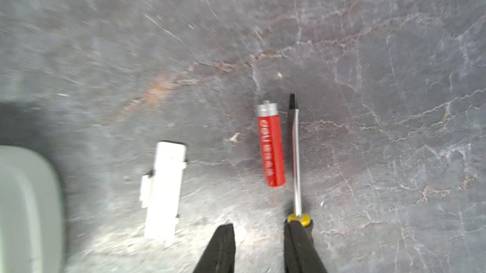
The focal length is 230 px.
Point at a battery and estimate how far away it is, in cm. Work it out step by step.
Location: (267, 109)
Edge pixels: (266, 100), (275, 186)
Size in the image = √((275 - 266)² + (186 - 100)²) = 86 px
Actual size ≈ 5.1 cm
Distance from the camera = focal length · actual size / size in the image = 230 · 5.1 / 86 = 13.6 cm
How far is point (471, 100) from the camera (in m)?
0.162
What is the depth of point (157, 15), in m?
0.141
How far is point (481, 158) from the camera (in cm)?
16.5
